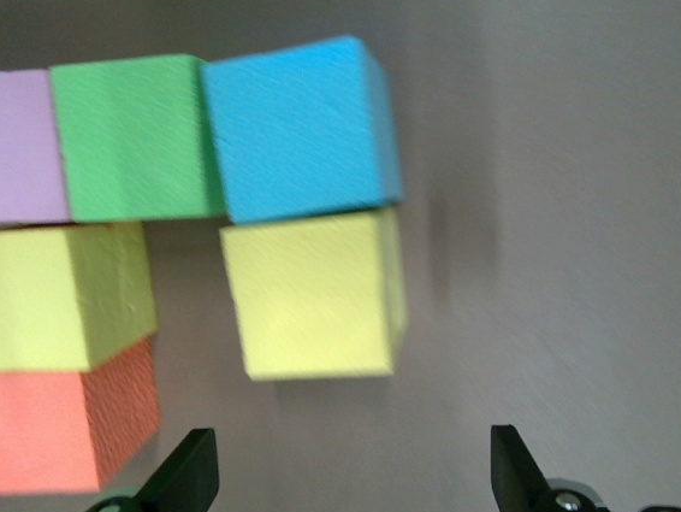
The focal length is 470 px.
Counting everything to the gripper's left as seen by the camera, is the green block at pixel (x=135, y=134) one of the things counted?
Answer:
Yes.
Poking the yellow block at pixel (x=317, y=283) so it drifts toward the purple foam cube at pixel (x=30, y=176): right or left side, as the camera sees it?
Answer:
Right.
Turn the photo upside down with a half-turn. Is the yellow block at pixel (x=317, y=283) then to the left or right of the purple foam cube at pixel (x=30, y=176)?
Answer:
Left.
Suppose a robot labels objects in order along a horizontal pass, and the green block at pixel (x=135, y=134) gets an earlier label than the light blue block at pixel (x=301, y=116). Did it start at the left or right?
Answer:
Left.
During a right-to-left gripper sweep in the camera's view, is the red block at pixel (x=71, y=428) reached before or after the gripper's present spot?
Answer:
After.
